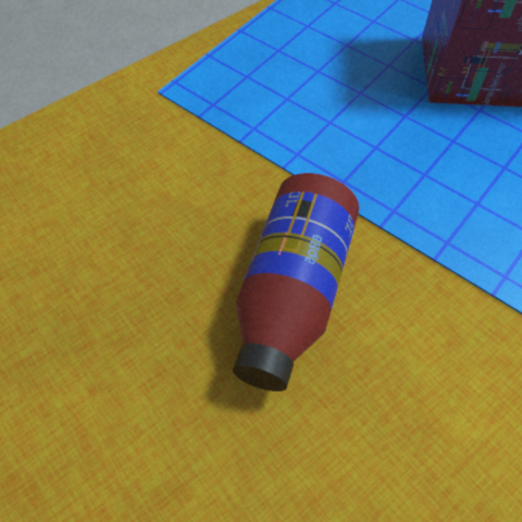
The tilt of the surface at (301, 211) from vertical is 81 deg.
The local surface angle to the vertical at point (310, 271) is 66 deg.
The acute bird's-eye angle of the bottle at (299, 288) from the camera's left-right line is 72 deg.
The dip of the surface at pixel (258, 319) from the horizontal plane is 38 deg.
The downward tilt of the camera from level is 58 deg.
